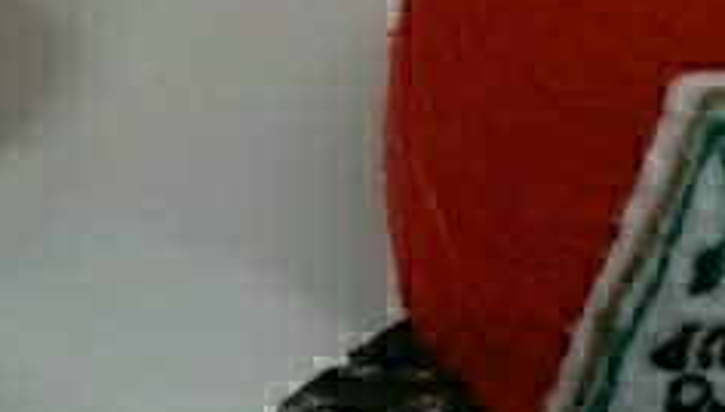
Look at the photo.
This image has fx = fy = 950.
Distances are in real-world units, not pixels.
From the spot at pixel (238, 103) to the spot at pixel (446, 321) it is 68 mm.
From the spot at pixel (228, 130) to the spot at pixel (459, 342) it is 69 mm.
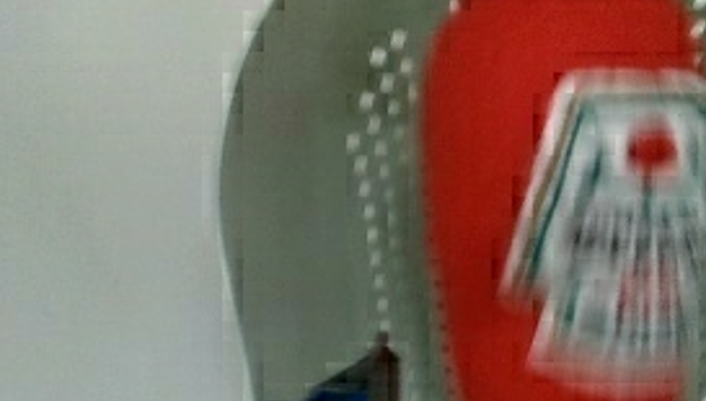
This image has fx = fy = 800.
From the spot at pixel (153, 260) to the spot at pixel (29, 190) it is 42 mm.
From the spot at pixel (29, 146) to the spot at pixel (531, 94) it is 152 mm.
